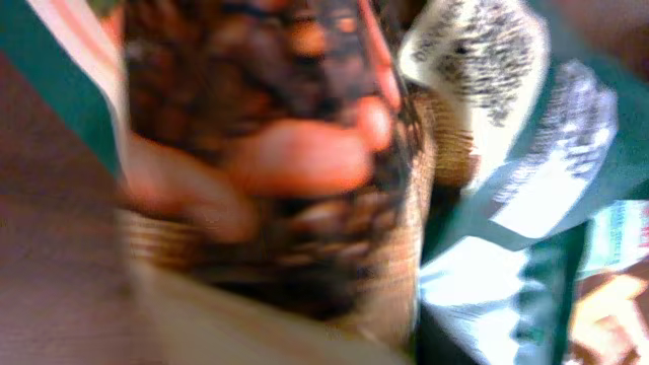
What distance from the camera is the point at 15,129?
93 millimetres

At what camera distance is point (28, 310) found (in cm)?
9.8

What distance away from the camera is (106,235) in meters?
0.105

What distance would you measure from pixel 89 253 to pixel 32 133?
0.039m

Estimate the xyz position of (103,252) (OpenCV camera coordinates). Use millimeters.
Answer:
(-72, 22, 105)

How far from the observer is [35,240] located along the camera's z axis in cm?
9.7

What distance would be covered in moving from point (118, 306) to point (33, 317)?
0.071 ft

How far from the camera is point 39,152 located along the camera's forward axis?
0.315 feet

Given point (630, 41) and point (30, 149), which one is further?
point (630, 41)

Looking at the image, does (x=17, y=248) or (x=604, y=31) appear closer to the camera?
(x=17, y=248)

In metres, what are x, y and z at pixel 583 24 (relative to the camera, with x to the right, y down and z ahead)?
(0.171, -0.106, 0.217)

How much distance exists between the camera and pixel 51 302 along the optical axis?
10.0 cm

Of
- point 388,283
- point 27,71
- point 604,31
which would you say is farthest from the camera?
point 604,31

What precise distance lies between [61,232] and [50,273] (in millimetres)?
13

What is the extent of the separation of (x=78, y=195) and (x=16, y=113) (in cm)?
2.8

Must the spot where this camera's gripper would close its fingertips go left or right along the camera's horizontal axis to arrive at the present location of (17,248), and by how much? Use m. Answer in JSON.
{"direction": "left", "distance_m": 0.089}

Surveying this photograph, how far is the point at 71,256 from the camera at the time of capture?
0.333 feet

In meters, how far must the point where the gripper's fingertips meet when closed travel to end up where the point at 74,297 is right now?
0.079

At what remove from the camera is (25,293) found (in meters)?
0.097

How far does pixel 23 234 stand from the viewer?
0.096 meters

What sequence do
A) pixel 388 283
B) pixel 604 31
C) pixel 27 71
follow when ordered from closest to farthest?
pixel 388 283 < pixel 27 71 < pixel 604 31

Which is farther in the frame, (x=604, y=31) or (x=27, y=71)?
(x=604, y=31)

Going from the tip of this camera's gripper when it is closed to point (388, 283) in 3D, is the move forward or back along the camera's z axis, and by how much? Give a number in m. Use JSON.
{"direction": "back", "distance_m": 0.033}

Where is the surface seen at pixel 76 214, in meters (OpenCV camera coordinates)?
(-0.077, 0.010, 0.101)

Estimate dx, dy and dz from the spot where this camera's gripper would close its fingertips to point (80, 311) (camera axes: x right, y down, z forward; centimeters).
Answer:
(-7.7, 0.7, 0.8)
